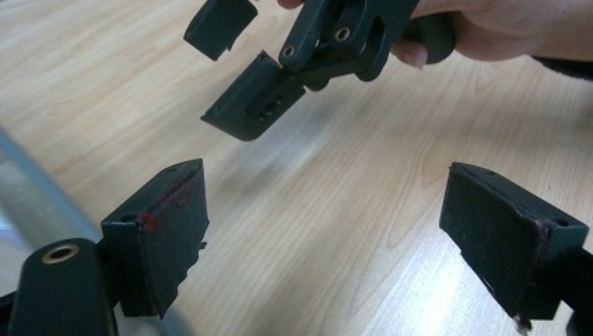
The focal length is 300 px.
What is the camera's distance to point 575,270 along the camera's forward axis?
0.215 ft

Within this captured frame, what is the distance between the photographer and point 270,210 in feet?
0.700

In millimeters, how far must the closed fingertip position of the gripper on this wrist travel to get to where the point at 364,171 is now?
128

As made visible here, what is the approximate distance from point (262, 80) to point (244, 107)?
1.4 centimetres

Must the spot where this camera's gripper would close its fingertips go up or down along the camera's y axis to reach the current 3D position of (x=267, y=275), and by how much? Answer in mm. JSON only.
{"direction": "down", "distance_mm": 59}

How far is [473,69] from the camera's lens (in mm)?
304

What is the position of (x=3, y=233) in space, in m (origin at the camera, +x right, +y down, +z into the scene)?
(-0.188, 0.041, 0.193)

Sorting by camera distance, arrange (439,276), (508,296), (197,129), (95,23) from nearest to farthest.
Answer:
(508,296) → (439,276) → (197,129) → (95,23)

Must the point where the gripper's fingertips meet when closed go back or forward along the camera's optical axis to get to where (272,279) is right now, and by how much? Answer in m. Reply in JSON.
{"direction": "forward", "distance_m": 0.075}

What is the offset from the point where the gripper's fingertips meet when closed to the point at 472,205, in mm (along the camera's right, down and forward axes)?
(40, 3, -28)

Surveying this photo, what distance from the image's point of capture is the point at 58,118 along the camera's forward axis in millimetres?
249

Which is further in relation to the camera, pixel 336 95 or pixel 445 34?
pixel 336 95

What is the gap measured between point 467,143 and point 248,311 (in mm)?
215

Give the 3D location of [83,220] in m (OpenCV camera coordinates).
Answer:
(-0.143, 0.035, 0.201)

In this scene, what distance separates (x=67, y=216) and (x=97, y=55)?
17.3 cm

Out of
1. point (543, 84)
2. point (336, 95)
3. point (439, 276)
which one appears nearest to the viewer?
point (439, 276)

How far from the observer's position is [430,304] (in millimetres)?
185

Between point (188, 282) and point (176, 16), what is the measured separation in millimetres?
285

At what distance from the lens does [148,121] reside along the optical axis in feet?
0.824

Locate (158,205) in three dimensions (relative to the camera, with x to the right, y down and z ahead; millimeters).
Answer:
(-32, 9, 71)

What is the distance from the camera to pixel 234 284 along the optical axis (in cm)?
18.6

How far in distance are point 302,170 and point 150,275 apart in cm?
17.1

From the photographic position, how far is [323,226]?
20.9cm

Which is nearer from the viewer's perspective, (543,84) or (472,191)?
(472,191)

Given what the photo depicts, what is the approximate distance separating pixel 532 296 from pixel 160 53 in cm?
32.8

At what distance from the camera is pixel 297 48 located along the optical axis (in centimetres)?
11.6

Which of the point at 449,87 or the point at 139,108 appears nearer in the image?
the point at 139,108
